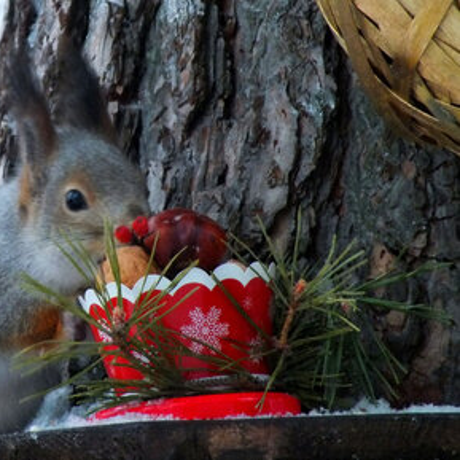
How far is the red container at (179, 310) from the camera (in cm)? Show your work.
Endpoints: (90, 328), (271, 316)
Real size: about 8.4 cm
Size in pixels = sqrt((271 - 90)^2 + (328 - 316)^2) = 181 px
Focal length: about 5920 px
Depth = focal length * real size / size in pixels = 5920 * 8.4 / 181 = 274.7 cm
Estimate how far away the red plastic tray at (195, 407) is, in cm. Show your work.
Endpoints: (92, 414), (300, 403)
Real size: about 9.6 cm
Size in pixels = sqrt((300 - 92)^2 + (414 - 403)^2) = 208 px
Depth = focal length * real size / size in pixels = 5920 * 9.6 / 208 = 273.2 cm
